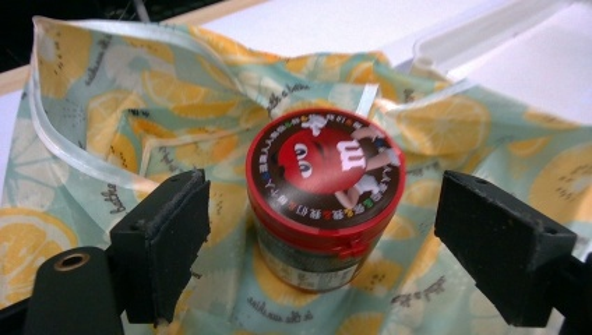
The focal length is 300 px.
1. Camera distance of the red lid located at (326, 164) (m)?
Approximately 0.119 meters.
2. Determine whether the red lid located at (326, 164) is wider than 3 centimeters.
Yes.
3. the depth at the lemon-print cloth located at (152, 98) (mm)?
Approximately 195 millimeters.
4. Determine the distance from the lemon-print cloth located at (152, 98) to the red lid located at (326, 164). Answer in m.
Approximately 0.137 meters.
